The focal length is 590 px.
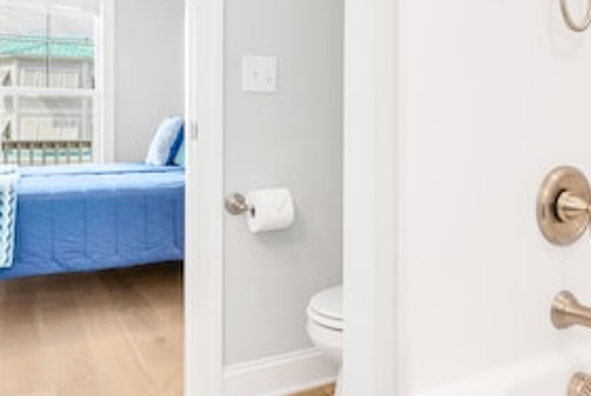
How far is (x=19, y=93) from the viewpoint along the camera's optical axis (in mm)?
5381

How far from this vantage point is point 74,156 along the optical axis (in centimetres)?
568

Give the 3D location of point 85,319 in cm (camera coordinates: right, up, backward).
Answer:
(-95, -54, -297)

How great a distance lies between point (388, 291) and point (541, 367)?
0.33m

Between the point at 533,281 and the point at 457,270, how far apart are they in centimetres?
19

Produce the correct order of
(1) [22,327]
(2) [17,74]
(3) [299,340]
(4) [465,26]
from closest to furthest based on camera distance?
(4) [465,26], (3) [299,340], (1) [22,327], (2) [17,74]

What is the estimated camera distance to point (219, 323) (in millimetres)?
1967

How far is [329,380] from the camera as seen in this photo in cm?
219

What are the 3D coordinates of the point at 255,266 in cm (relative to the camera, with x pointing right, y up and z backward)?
(-12, -22, -202)

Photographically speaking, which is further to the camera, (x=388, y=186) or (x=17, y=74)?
(x=17, y=74)

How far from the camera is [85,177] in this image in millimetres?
3593

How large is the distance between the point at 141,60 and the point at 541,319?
503 centimetres

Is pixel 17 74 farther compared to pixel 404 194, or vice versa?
pixel 17 74

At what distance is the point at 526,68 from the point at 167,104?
493 cm

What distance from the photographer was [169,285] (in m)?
3.49

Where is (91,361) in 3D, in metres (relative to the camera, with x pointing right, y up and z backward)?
(-0.76, -0.61, -2.45)

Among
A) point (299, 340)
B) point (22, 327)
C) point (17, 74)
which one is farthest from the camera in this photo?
point (17, 74)

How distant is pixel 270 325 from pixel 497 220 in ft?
3.74

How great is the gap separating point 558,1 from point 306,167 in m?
1.11

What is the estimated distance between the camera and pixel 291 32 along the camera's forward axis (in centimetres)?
199

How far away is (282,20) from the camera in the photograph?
1.97 metres

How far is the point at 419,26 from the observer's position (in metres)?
0.99

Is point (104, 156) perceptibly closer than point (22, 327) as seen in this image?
No
